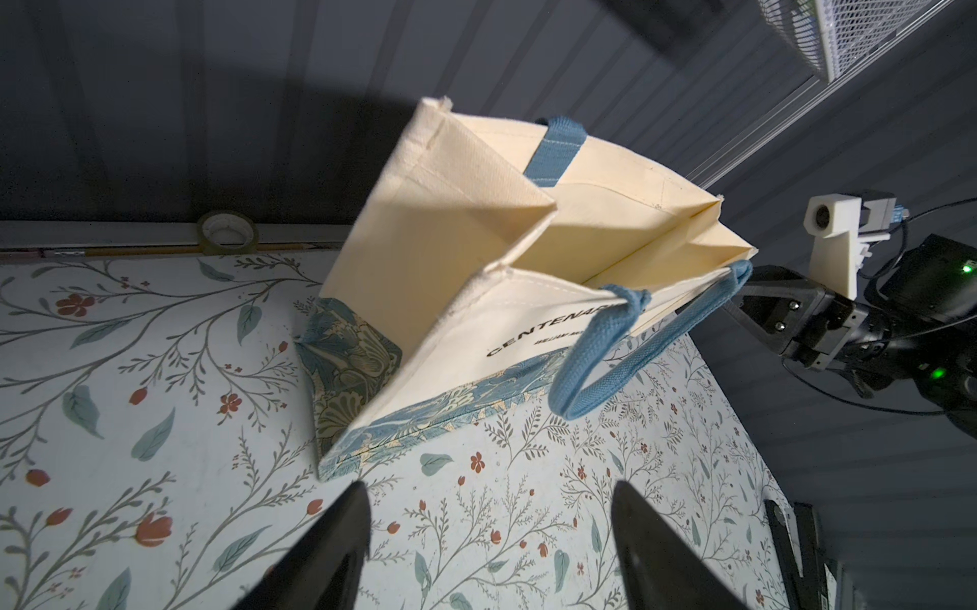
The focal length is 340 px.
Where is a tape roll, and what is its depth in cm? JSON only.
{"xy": [228, 232], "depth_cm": 30.2}
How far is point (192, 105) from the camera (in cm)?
22.9
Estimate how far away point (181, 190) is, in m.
0.28
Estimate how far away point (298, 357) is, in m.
0.29
